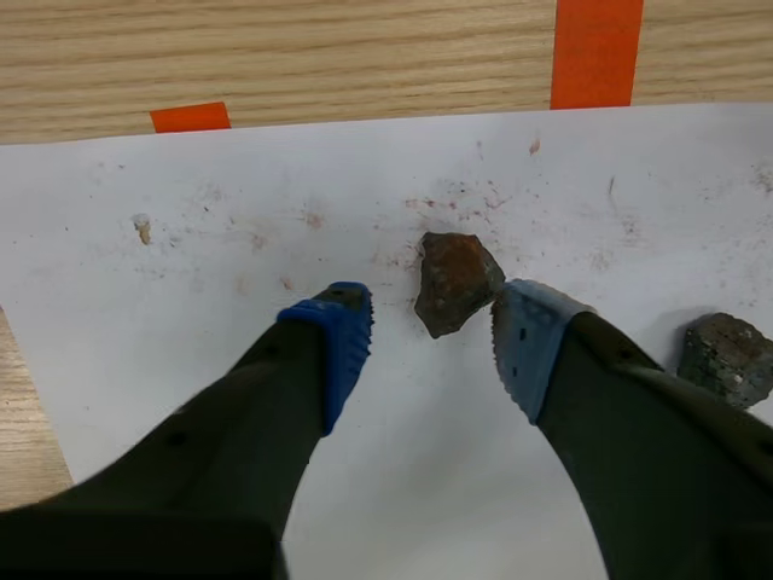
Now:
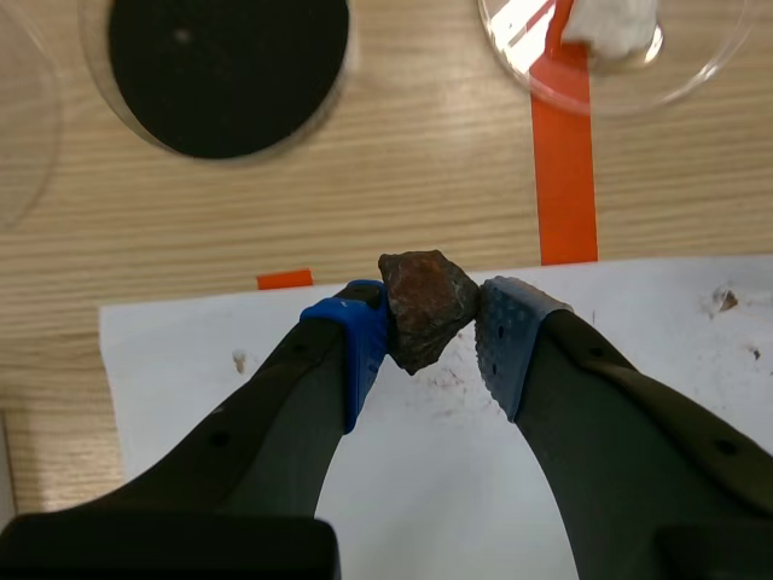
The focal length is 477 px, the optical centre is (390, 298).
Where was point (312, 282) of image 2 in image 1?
[229, 123]
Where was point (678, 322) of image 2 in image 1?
[721, 196]
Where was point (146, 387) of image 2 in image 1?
[28, 260]
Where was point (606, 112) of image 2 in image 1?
out of view
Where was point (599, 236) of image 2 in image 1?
[639, 65]
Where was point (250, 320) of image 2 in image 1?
[149, 176]
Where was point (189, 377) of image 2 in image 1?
[80, 249]
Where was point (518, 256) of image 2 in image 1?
[518, 93]
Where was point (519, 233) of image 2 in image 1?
[524, 58]
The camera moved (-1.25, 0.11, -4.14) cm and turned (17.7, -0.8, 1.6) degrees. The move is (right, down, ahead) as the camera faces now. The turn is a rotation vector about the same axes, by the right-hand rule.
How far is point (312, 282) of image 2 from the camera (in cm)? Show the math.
Match in image 1: (229, 123)
Lens distortion: small
Without the rotation = (229, 123) rotated by (-17.7, 0.8, -1.6) degrees = (243, 282)
Parallax in x = 243 - 312 = -69 px
Pixels from centre = 243 - 390 = -147 px
Depth = (focal length × move right - pixels from centre × move ahead) / parallax = (477 × (-1.25) - (-147) × (-4.14)) / (-69) = (-596.25 - 608.58) / (-69) = -1204.83 / (-69) = 17.5 cm
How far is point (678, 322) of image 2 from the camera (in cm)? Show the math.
Match in image 1: (721, 196)
Lens distortion: small
Without the rotation = (721, 196) rotated by (-17.7, 0.8, -1.6) degrees = (723, 336)
Parallax in x = 723 - 678 = 45 px
Pixels from centre = 723 - 390 = 333 px
Depth = (focal length × move right - pixels from centre × move ahead) / parallax = (477 × (-1.25) - 333 × (-4.14)) / 45 = (-596.25 - (-1378.62)) / 45 = 782.37 / 45 = 17.4 cm
